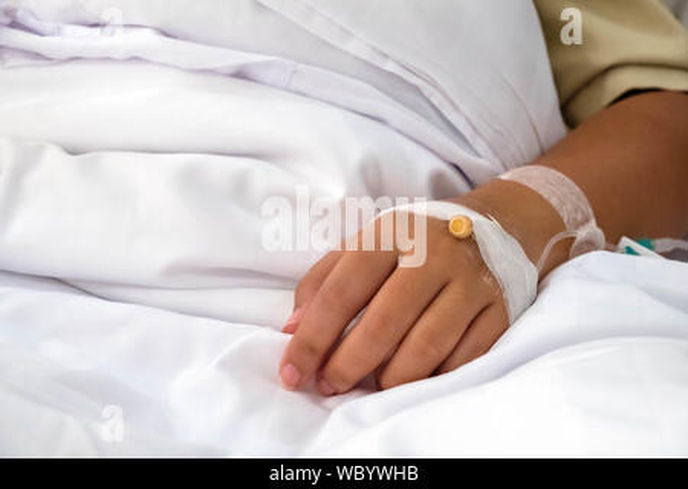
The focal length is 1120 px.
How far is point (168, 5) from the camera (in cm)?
53.6
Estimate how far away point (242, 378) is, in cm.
45.2
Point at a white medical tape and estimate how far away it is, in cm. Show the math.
Location: (490, 251)
Endpoints: (431, 200), (535, 294)
Size in pixels = √((535 − 431)² + (294 − 200)²) = 140 px
Actual size ≈ 6.2 cm
Distance = focal length × actual size / size in pixels = 1120 × 6.2 / 140 = 49.6 cm
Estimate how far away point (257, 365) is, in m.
0.46
